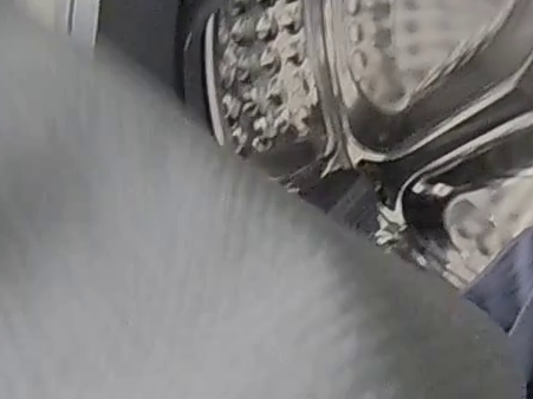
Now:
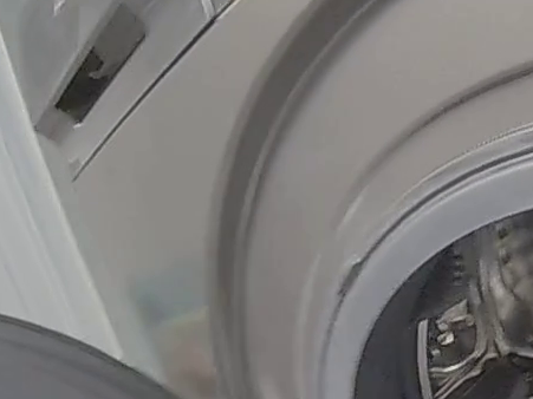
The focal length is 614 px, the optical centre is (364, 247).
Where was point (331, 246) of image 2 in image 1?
out of view
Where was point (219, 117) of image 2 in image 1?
out of view
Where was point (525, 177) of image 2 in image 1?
out of view
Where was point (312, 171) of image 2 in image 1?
out of view
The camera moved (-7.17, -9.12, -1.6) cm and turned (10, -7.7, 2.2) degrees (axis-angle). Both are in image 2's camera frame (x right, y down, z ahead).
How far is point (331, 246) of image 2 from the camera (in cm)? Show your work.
Match in image 1: out of view, so can't triangulate
Depth ≈ 25.2 cm
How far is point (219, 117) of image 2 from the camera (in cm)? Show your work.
Match in image 1: out of view, so can't triangulate
Depth ≈ 25.4 cm
